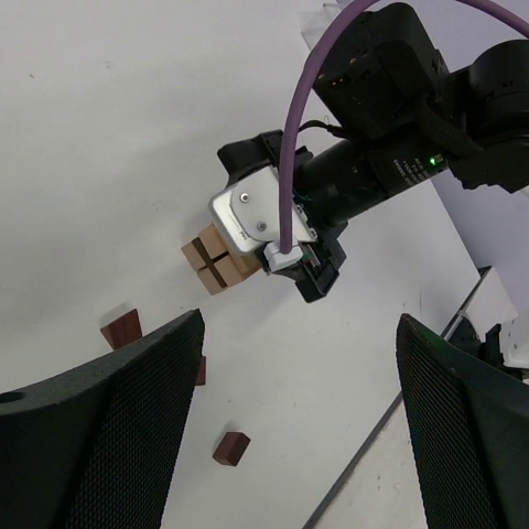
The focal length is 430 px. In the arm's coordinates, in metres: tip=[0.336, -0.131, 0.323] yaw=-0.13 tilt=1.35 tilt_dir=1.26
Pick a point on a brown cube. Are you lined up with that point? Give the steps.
Brown cube: at (228, 454)
Where the gripper would land if it went straight down: (83, 393)
Error right in the picture ≈ 0.136 m
Error up in the picture ≈ -0.048 m
Picture right, in the arm's axes = (cos(yaw), sin(yaw)) = (cos(-0.13), sin(-0.13)) = (0.992, -0.130)
Picture up, in the arm's axes = (-sin(yaw), cos(yaw)) = (0.130, 0.992)
Move = error right * picture right + error up * picture up = 0.136 * (0.992, -0.130) + (-0.048) * (0.130, 0.992) = (0.129, -0.065) m
Target = tip + move = (0.336, -0.131) + (0.129, -0.065) = (0.465, -0.196) m
Length of the move = sqrt(0.129^2 + (-0.065)^2) = 0.144 m
Lined up (within 0.02 m)? 0.144 >= 0.02, so no
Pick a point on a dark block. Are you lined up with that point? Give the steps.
Dark block: at (122, 331)
Where the gripper would land if it went straight down: (83, 393)
Error right in the picture ≈ 0.019 m
Error up in the picture ≈ 0.056 m
Picture right, in the arm's axes = (cos(yaw), sin(yaw)) = (cos(-0.13), sin(-0.13)) = (0.992, -0.130)
Picture up, in the arm's axes = (-sin(yaw), cos(yaw)) = (0.130, 0.992)
Move = error right * picture right + error up * picture up = 0.019 * (0.992, -0.130) + 0.056 * (0.130, 0.992) = (0.026, 0.053) m
Target = tip + move = (0.336, -0.131) + (0.026, 0.053) = (0.362, -0.078) m
Length of the move = sqrt(0.026^2 + 0.053^2) = 0.059 m
Lined up (within 0.02 m)? 0.059 >= 0.02, so no
